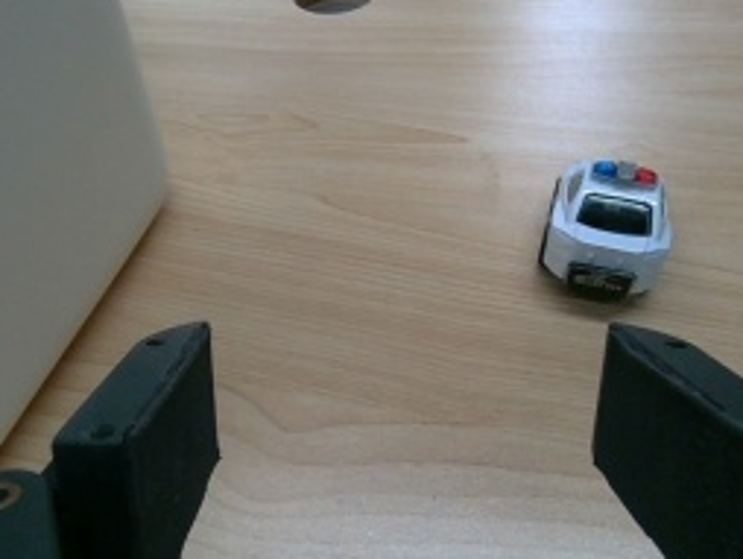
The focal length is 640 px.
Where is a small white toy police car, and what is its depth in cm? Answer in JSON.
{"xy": [606, 232], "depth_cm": 21.2}
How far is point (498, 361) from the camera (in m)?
0.216
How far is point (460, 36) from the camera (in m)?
0.348
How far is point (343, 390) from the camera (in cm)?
21.3
